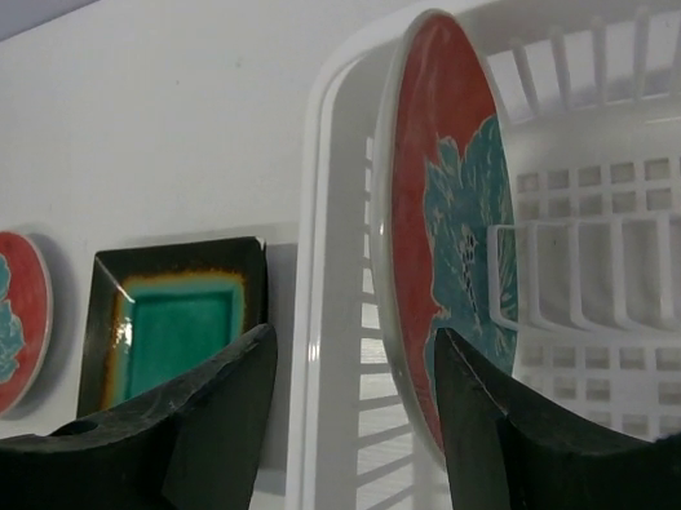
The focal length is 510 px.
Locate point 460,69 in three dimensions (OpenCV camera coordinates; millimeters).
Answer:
(57, -89, 241)

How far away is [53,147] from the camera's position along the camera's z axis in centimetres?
64.1

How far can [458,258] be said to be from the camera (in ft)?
0.805

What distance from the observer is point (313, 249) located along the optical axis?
0.854 ft

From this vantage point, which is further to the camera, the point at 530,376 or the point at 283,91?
the point at 283,91

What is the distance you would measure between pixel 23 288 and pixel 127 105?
239mm

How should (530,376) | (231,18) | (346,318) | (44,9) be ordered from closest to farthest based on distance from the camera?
(346,318)
(530,376)
(231,18)
(44,9)

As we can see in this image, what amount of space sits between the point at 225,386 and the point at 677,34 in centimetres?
28.4

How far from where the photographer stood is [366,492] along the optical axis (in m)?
0.286

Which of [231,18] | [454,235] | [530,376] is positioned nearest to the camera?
[454,235]

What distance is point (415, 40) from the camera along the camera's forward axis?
7.49 inches

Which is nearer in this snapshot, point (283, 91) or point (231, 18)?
point (283, 91)

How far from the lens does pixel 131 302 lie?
0.491 m

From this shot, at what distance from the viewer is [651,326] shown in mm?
293

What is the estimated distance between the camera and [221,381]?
3.93 inches

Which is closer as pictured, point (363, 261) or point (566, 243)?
point (363, 261)

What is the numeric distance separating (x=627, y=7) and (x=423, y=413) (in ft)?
0.698

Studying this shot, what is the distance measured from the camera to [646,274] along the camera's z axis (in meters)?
0.298

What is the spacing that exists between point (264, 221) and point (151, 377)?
176 millimetres

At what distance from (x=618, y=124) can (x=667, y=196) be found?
2.20 inches

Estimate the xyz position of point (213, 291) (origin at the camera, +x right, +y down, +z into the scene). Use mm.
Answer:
(-108, 32, 444)

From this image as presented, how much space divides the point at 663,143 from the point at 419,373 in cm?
25.1

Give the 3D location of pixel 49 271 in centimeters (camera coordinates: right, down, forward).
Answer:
(-33.2, 2.0, 59.8)
